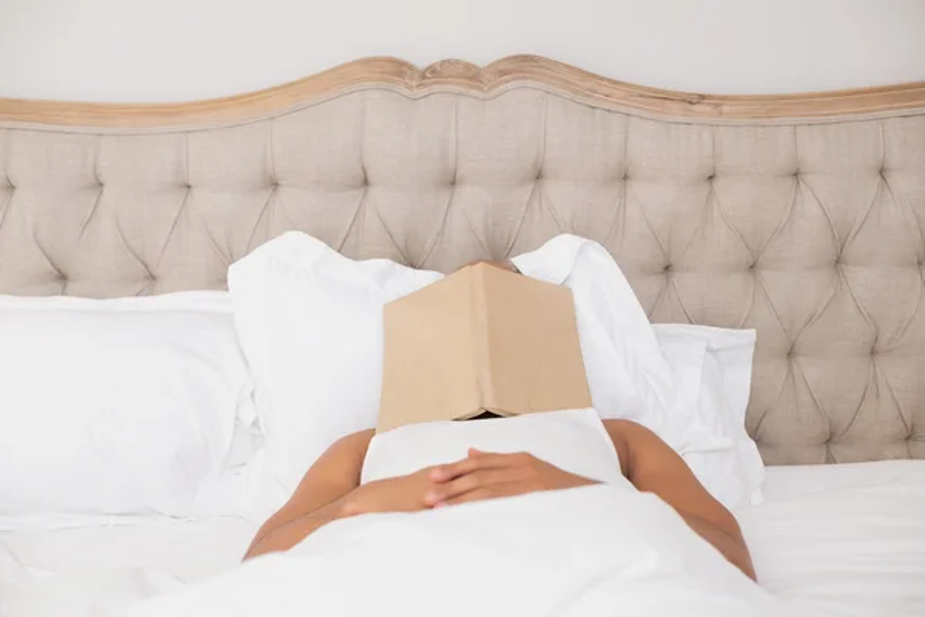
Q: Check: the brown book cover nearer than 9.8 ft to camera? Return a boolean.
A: True
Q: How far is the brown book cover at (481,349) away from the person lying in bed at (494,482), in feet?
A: About 0.9 ft
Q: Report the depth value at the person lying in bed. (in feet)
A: About 4.7 ft
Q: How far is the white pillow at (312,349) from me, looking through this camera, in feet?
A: About 5.9 ft
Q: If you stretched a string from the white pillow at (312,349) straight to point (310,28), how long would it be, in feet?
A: About 1.8 ft
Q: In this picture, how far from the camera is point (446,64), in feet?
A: About 6.4 ft
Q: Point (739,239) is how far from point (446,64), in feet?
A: About 1.7 ft
